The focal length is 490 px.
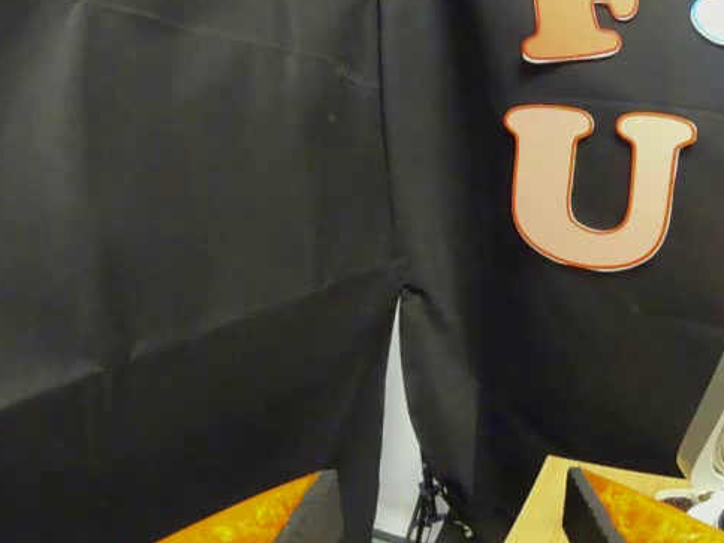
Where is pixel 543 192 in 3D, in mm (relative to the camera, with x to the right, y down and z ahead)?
(312, -160, 774)

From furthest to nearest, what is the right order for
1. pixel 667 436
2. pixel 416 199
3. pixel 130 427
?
pixel 416 199 → pixel 667 436 → pixel 130 427

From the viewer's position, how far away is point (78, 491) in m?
0.356

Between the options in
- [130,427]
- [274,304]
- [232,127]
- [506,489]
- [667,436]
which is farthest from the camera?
[506,489]

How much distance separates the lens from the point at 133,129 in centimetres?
42.9

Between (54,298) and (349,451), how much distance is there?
68.4 centimetres

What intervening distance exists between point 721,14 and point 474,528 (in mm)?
1452

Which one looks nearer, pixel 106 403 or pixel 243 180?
pixel 106 403

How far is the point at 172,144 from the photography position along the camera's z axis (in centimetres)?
47.4

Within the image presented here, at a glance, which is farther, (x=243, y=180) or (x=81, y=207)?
(x=243, y=180)

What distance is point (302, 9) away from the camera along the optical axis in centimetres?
65.9

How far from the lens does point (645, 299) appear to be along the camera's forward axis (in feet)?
2.248

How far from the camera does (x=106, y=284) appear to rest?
16.10 inches

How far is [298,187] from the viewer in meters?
0.663

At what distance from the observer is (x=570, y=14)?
66.7 cm

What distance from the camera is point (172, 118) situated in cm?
47.2

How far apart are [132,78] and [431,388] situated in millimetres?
855

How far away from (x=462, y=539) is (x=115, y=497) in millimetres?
1101

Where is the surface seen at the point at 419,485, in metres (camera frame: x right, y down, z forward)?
(0.126, 0.609, 1.081)

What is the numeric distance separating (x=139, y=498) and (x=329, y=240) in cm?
49.4

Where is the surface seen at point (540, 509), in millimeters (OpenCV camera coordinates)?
(253, 407, 594)

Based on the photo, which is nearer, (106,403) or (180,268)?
(106,403)

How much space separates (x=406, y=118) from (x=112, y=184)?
24.41 inches
